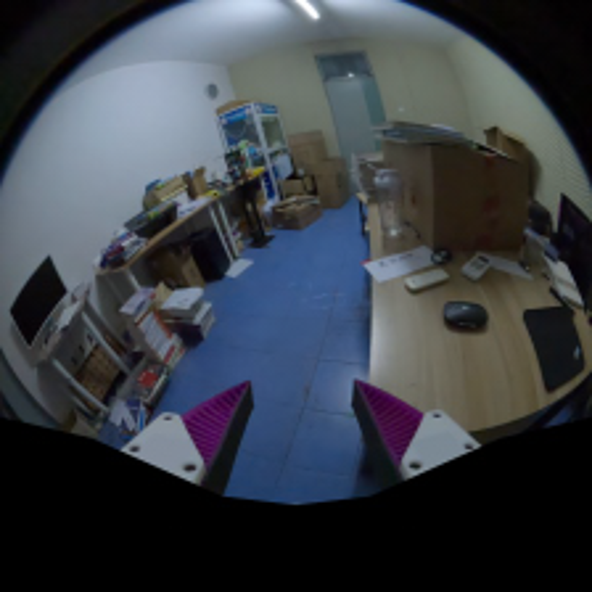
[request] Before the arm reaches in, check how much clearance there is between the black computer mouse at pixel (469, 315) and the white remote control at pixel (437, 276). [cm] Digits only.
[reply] 8.1
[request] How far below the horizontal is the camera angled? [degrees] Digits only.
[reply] 38
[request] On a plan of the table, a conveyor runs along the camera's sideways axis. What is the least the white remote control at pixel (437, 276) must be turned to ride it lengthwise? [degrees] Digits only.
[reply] 10
